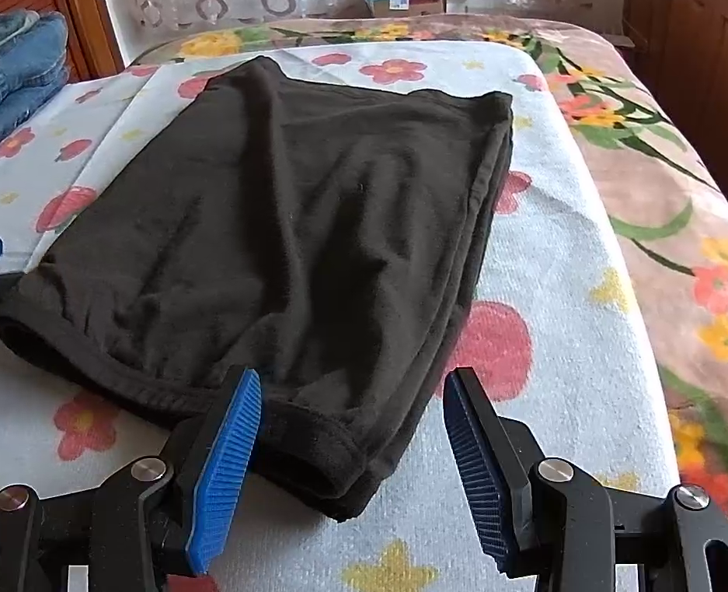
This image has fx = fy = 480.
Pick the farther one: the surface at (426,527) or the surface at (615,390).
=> the surface at (615,390)
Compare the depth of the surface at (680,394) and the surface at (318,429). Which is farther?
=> the surface at (680,394)
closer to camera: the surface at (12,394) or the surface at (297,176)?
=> the surface at (12,394)
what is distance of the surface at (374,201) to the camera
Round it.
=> approx. 24 cm
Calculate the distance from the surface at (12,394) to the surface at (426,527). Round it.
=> approx. 19 cm
